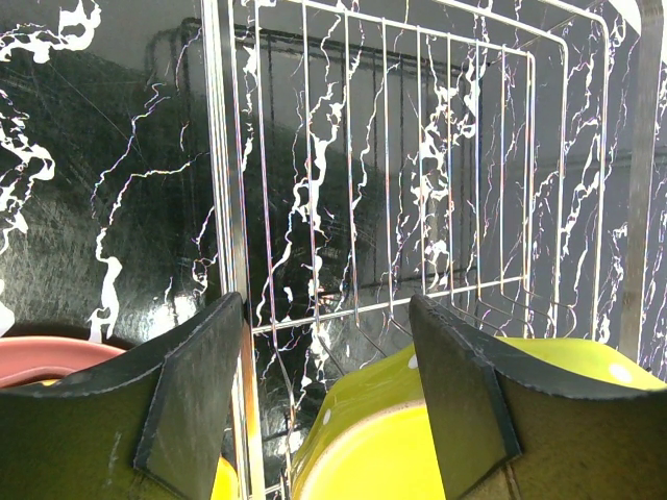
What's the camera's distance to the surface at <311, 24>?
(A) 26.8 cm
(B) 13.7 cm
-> A
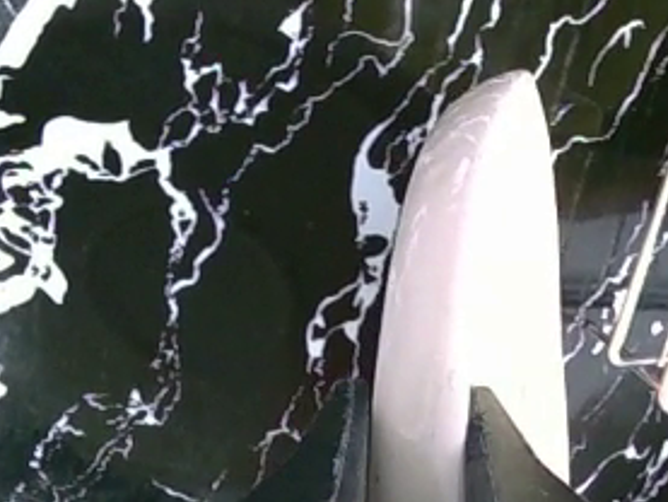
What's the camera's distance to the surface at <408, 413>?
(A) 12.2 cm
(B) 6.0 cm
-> A
